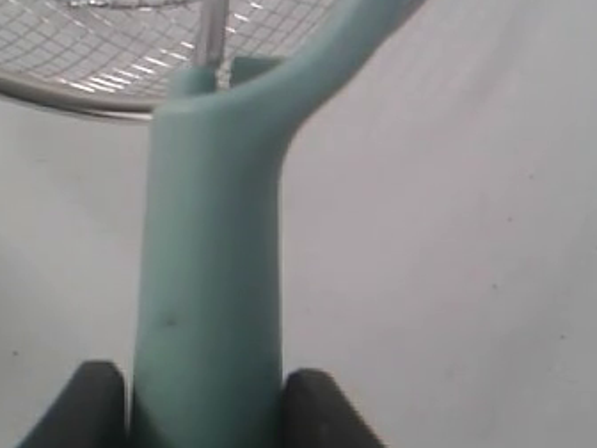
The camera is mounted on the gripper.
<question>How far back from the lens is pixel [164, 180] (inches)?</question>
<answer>4.6 in</answer>
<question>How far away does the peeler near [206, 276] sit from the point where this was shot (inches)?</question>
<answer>4.4 in</answer>
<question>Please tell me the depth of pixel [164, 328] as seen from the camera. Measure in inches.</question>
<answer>4.4 in</answer>
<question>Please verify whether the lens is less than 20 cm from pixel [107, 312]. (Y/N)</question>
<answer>N</answer>
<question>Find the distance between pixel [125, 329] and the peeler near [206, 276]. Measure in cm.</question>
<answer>16.4 cm</answer>
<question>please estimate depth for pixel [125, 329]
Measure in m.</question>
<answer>0.269 m</answer>
